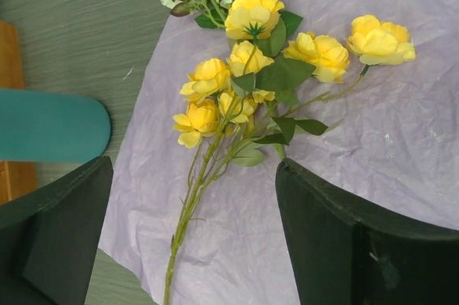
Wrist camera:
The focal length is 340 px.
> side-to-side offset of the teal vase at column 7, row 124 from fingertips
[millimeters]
203 to the left
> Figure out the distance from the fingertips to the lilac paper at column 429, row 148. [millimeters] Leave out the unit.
255
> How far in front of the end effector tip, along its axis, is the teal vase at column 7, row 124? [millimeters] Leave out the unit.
153
